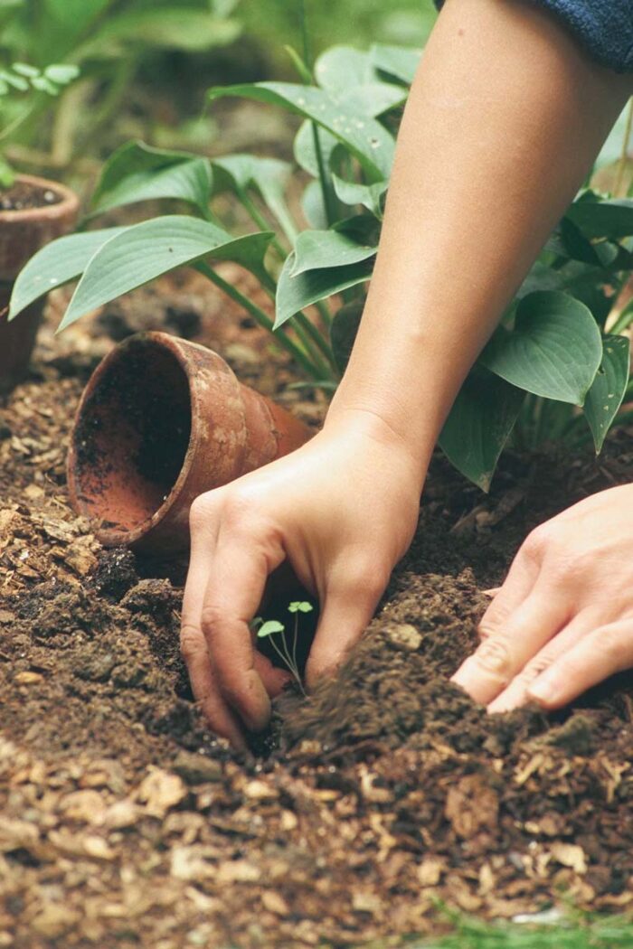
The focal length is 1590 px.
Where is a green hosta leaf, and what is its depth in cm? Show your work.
Position in the image: (158, 258)
Edges: (79, 283), (270, 233)
Apparent span = √((270 - 79)² + (283 - 233)²) = 197 px
True span ≈ 11.1 cm
Distance = focal length · true span / apparent span = 1590 · 11.1 / 197 = 89.6 cm
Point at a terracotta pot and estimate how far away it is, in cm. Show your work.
Position in the image: (165, 438)
Edges: (76, 509), (239, 383)
Apparent span = √((239 - 76)² + (509 - 383)²) = 206 px
True span ≈ 12.0 cm
Distance = focal length · true span / apparent span = 1590 · 12.0 / 206 = 92.6 cm
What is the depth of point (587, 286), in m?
0.95
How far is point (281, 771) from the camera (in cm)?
72.4
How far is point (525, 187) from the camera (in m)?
0.80
